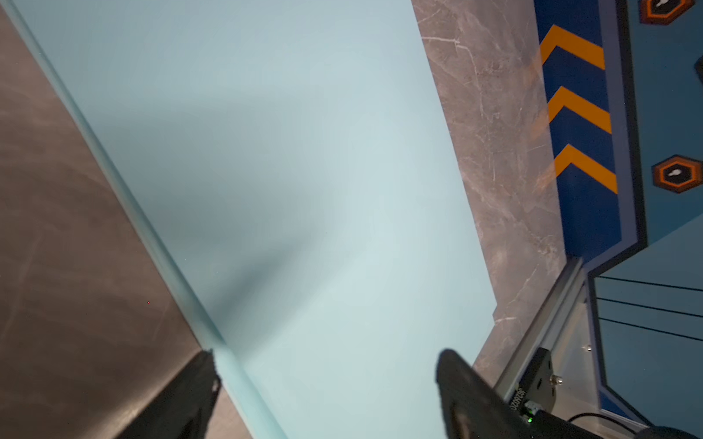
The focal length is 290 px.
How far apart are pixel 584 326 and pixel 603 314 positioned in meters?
0.05

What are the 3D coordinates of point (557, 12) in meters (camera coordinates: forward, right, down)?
(0.428, 0.294, -0.280)

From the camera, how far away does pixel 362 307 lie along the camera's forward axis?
17.6 cm

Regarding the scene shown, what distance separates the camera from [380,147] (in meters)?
0.19

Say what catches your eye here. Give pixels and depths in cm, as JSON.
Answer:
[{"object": "light blue papers", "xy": [264, 148], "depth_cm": 13.3}]

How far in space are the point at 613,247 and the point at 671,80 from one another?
22.3 cm

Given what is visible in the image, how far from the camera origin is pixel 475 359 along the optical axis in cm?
27.1

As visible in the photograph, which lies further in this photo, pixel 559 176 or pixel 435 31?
pixel 559 176

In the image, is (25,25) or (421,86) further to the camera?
(421,86)

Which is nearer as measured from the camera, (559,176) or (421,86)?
(421,86)

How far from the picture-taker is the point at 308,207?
150 millimetres

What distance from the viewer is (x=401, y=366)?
0.20 meters

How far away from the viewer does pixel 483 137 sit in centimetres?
28.5

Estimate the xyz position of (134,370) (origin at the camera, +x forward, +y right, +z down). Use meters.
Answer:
(0.102, -0.078, 0.051)

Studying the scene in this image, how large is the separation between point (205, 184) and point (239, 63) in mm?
53

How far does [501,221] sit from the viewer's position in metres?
0.31

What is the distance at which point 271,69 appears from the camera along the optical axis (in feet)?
0.44

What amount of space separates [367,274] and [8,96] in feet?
0.54
